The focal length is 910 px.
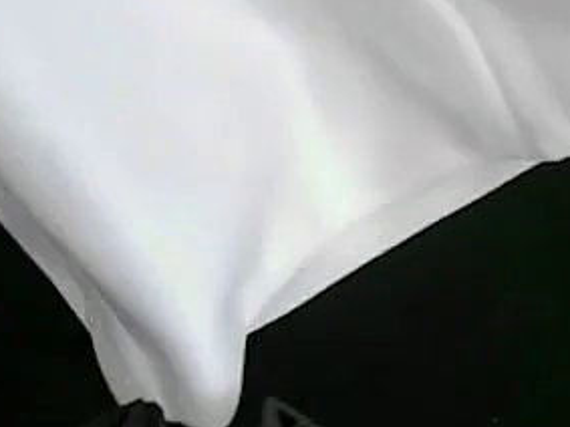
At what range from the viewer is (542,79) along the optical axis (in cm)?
14.4

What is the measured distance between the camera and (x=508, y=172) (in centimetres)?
15.2

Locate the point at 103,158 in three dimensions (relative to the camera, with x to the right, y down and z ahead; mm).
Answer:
(-27, -8, 136)

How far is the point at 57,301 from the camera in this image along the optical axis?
166 millimetres

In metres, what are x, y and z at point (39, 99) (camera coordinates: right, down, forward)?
(-0.036, -0.017, 0.133)

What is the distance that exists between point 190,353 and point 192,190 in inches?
1.00

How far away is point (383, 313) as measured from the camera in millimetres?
165

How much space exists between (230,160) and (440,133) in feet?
0.11

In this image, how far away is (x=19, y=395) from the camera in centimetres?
17.4

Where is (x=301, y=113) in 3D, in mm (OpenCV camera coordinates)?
(2, -15, 145)

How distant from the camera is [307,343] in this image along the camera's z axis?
0.550 feet

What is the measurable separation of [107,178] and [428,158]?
0.167ft

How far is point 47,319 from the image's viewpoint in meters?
0.17

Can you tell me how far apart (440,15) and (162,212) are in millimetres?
50

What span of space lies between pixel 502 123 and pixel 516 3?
0.059 ft

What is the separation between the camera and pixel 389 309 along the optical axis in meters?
0.17

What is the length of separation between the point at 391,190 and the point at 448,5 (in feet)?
0.10

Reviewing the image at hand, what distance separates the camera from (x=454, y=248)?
0.16m
